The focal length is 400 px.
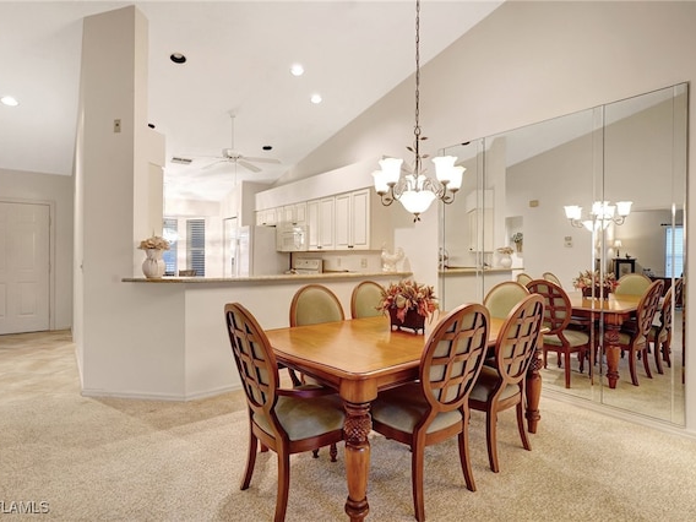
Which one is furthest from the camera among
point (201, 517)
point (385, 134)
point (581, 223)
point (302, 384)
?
point (385, 134)

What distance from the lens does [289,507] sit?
1917 millimetres

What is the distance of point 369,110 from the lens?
16.9 feet

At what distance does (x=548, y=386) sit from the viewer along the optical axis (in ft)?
11.4

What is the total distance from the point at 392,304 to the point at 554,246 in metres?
1.86

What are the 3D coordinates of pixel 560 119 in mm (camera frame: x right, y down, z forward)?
(1772, -1179, 3306)

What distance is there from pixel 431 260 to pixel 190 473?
3.17 metres

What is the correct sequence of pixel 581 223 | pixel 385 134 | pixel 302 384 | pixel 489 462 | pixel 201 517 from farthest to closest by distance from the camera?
1. pixel 385 134
2. pixel 581 223
3. pixel 302 384
4. pixel 489 462
5. pixel 201 517

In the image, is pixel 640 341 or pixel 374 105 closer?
pixel 640 341

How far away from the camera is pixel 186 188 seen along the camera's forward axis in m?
8.11

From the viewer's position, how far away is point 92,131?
3.40 m

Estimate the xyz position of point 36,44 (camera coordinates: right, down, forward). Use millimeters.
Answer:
(-2739, -1901, 3590)

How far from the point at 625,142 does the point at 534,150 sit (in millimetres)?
713

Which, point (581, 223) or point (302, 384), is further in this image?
point (581, 223)

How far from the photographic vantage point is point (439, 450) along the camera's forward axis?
2465 mm

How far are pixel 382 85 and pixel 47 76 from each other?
3.49m

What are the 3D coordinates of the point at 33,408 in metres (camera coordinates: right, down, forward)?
(-2.41, 1.13, 3.13)

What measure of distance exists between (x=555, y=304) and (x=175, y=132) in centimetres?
490

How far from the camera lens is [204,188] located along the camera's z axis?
26.6ft

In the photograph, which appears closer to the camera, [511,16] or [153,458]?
[153,458]

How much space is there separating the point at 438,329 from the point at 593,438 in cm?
177

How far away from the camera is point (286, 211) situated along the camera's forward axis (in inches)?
264

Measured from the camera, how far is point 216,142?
5.69 metres
